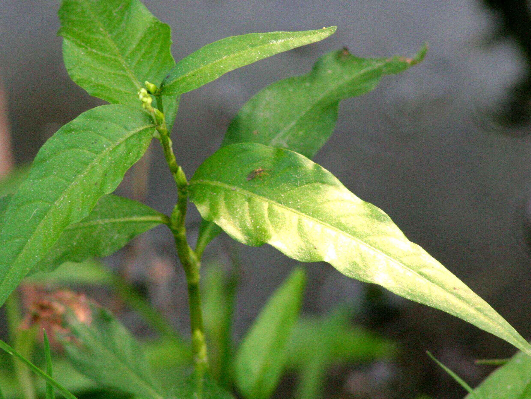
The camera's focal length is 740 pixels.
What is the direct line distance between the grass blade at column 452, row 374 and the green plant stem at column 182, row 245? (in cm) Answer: 7.0 cm
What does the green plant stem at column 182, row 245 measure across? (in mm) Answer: 3 mm
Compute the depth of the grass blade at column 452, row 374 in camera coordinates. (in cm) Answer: 17.2 cm
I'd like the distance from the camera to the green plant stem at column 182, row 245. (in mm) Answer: 174 mm
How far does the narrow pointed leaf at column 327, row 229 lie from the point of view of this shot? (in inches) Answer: 5.8 in
